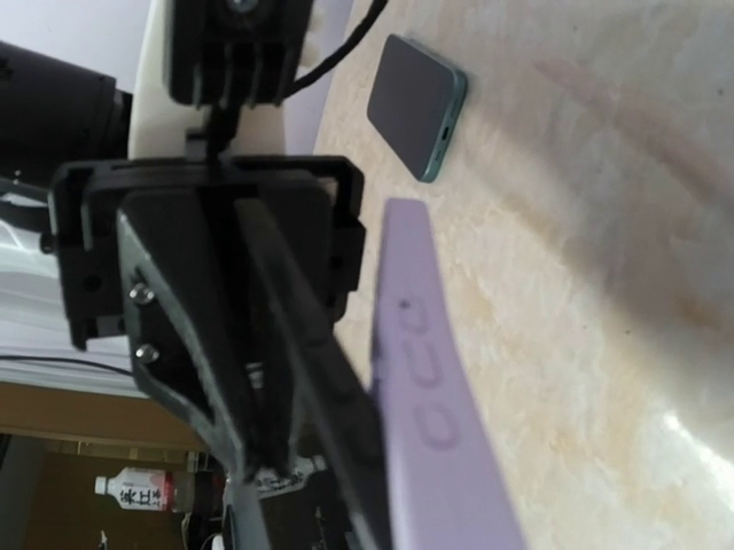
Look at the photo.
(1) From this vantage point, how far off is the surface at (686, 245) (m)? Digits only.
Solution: 0.165
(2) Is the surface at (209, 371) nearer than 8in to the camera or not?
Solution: Yes.
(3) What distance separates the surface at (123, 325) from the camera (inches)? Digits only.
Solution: 7.4
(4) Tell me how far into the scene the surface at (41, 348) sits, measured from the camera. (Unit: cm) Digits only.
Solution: 77.8
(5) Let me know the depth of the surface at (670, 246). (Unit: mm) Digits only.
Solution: 171
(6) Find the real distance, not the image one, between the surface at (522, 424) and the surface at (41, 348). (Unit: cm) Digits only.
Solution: 75.9
